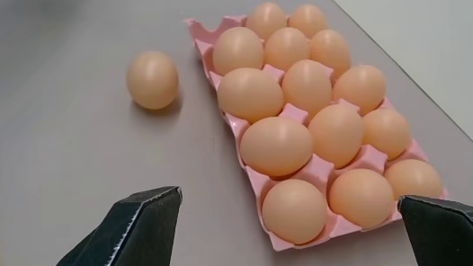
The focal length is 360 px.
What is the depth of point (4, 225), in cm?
20.4
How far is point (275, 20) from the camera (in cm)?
32.1
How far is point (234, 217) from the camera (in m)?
0.236
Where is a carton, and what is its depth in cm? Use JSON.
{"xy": [270, 233], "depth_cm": 20.5}
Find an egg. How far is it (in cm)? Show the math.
Pixel: (153, 79)
Endpoints: (152, 51), (152, 110)
Apparent size = 110 − 51 = 59 px
Physical size ≈ 4.5 cm
Distance = focal length × physical size ÷ apparent size = 360 × 4.5 ÷ 59 = 27.5 cm
